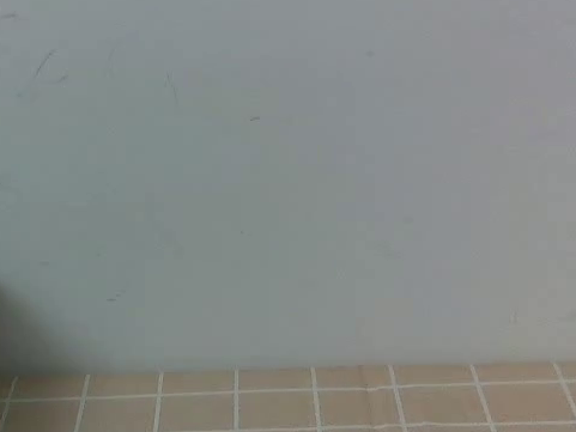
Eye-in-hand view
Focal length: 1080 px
the point at [71, 176] range from camera (cm) = 63
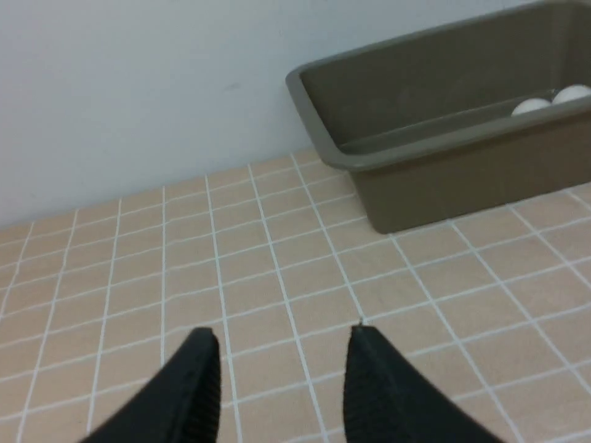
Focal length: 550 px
the point at [40, 358] range from camera (cm) = 41
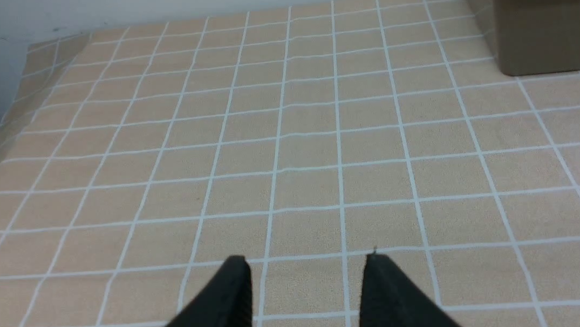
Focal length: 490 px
the point at [24, 22] range from camera (cm) = 59
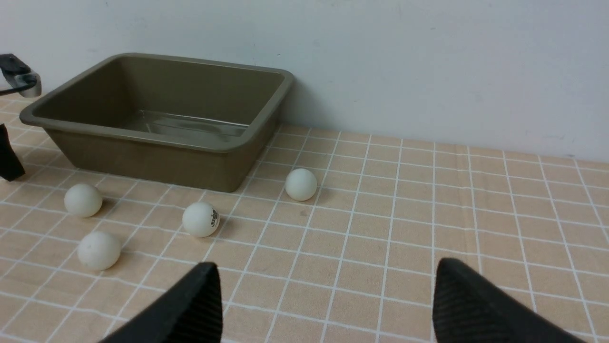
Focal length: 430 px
the point at [269, 195] range from camera (cm) = 55
